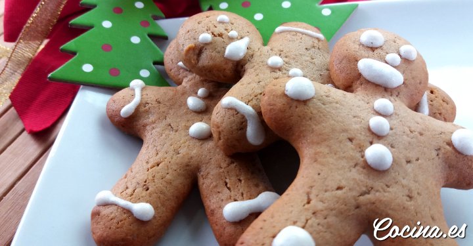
closer one (the point at <212, 94>, the point at <385, 156>) = The point at <385, 156>.
the gingerbread man cookie at <247, 69> range from camera = 24.4 centimetres.
the icing decoration on cookie at <126, 205> distance to camera = 22.6 centimetres.
estimated depth of the point at <468, 177> = 21.7 centimetres.
